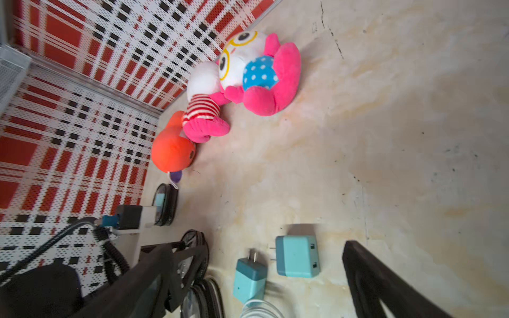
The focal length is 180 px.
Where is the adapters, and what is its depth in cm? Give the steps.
Pixel: (249, 278)
Opposite edges: (234, 279), (265, 283)
Size in pixels = √((265 − 234)² + (283 − 279)²) = 31 px
Physical size ≈ 4.5 cm
Distance = focal length × physical size ÷ size in pixels = 180 × 4.5 ÷ 31 = 26.1 cm
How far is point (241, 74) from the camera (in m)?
0.321
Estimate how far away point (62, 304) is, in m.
0.163
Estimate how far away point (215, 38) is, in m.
0.573
